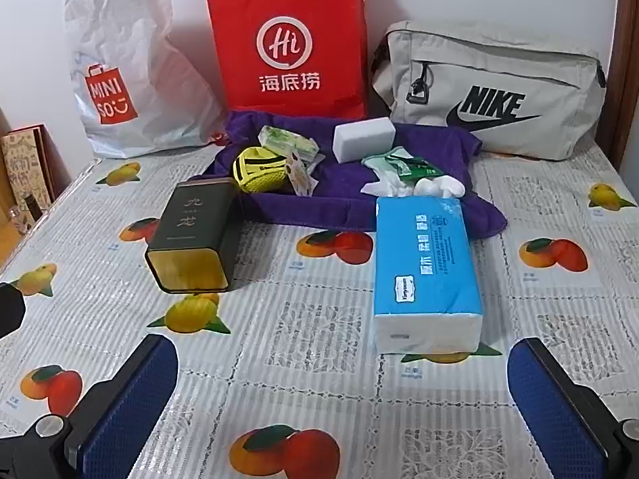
**left or right: which way does the white Miniso bag at (119, 68) go to reach the white sponge block at (364, 139)?**
Right.

**is the white Miniso bag at (119, 68) left or right of the grey Nike pouch at (491, 92) in this picture?**
Left.

**Move the blue tissue pack at (427, 274), not the camera: which way, horizontally, gets it centred in the image?**
Left.

**Vertically in the image, from the dark tea tin at (195, 240) to the white sponge block at (364, 139): up or down?**
Up.

**Looking from the white sponge block at (364, 139) in the image, is the blue tissue pack at (427, 274) up or down?**
Down.

